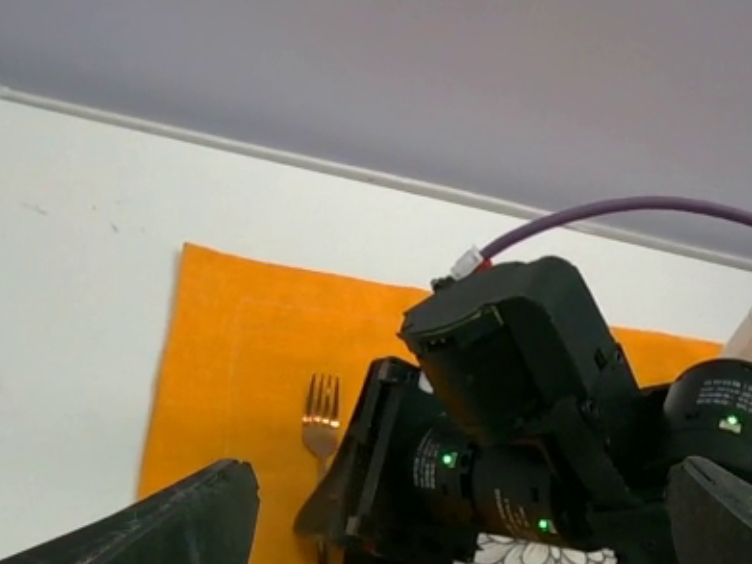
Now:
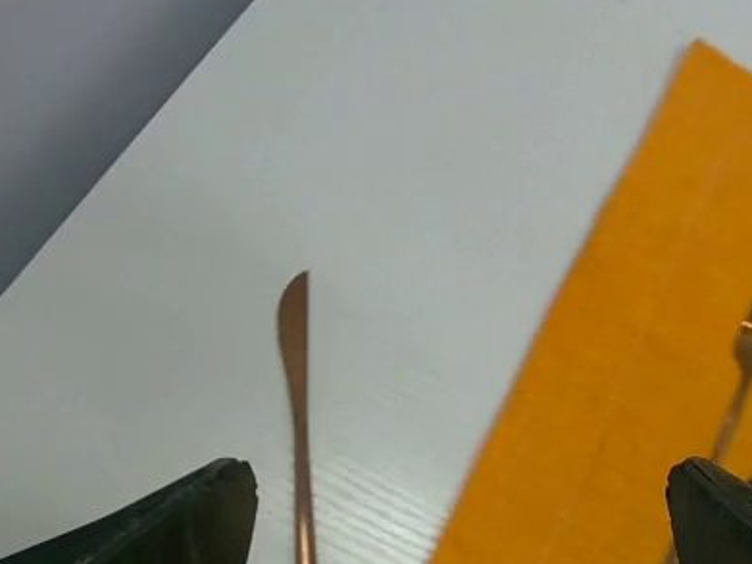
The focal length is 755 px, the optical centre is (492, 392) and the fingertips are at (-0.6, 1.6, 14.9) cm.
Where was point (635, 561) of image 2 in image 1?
out of view
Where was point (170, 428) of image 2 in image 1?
out of view
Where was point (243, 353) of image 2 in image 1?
out of view
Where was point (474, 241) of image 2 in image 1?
[51, 438]
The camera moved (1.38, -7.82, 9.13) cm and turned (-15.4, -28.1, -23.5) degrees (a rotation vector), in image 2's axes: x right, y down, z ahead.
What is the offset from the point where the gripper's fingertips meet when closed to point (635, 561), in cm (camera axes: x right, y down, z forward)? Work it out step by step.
Same point in image 1: out of view, so can't triangulate
Estimated depth ≈ 35.1 cm
Right of the camera = (x - centre x) * depth / focal length = (635 - 492) * 35.1 / 755 = 6.6 cm
Down from the camera = (y - centre y) * depth / focal length = (561 - 392) * 35.1 / 755 = 7.9 cm
From the fingertips = (right, down, depth) - fingertips = (6.6, 7.9, 35.1) - (-0.6, 1.6, 14.9) = (7.2, 6.3, 20.2) cm
Is that point where the fingertips would close? no
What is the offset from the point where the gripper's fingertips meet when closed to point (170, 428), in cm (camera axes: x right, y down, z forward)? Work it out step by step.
Same point in image 1: out of view, so can't triangulate
Estimated depth ≈ 34.3 cm
Right of the camera = (x - centre x) * depth / focal length = (170 - 492) * 34.3 / 755 = -14.6 cm
Down from the camera = (y - centre y) * depth / focal length = (428 - 392) * 34.3 / 755 = 1.6 cm
From the fingertips = (right, down, depth) - fingertips = (-14.6, 1.6, 34.3) - (-0.6, 1.6, 14.9) = (-14.0, 0.0, 19.4) cm
Is that point where the fingertips would close? no
